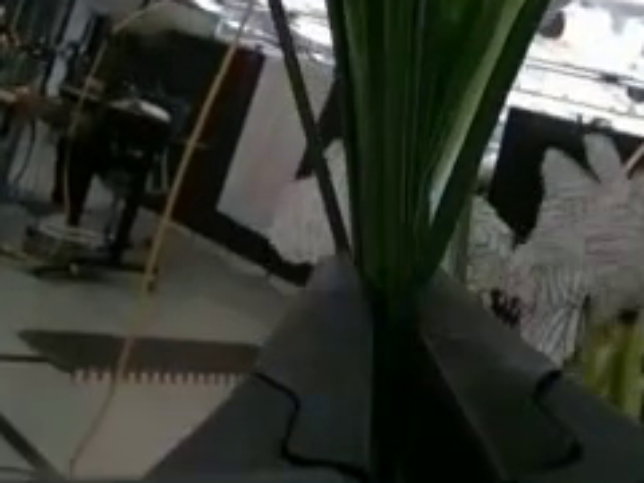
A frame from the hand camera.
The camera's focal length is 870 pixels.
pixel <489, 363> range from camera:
7.7 centimeters.
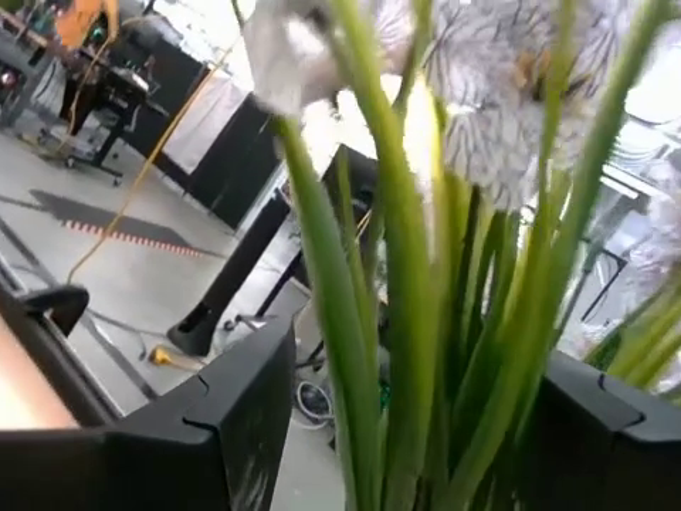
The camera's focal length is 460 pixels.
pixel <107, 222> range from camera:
346.9 centimeters.
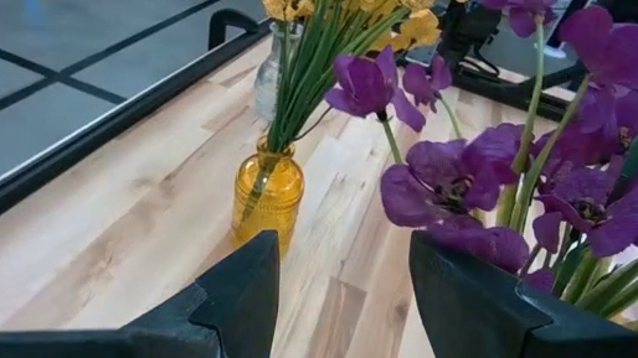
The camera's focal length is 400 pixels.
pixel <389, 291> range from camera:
40.4 centimeters.
